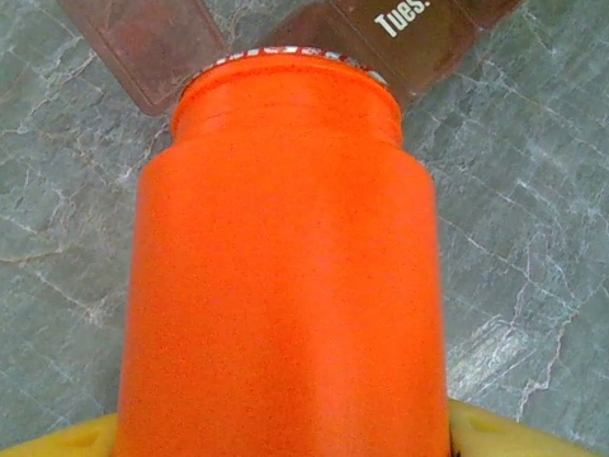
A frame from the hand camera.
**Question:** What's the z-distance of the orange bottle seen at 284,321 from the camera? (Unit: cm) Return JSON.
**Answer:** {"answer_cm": 6.4}

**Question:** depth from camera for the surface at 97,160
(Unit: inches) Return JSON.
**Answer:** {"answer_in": 5.5}

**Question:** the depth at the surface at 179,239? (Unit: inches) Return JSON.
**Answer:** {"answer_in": 2.7}

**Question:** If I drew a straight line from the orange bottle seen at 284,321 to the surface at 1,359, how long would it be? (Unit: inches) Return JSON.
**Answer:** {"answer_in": 4.1}

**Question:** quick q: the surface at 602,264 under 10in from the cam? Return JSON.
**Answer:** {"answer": true}

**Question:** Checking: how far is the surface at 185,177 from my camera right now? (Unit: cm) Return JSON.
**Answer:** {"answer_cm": 7.2}

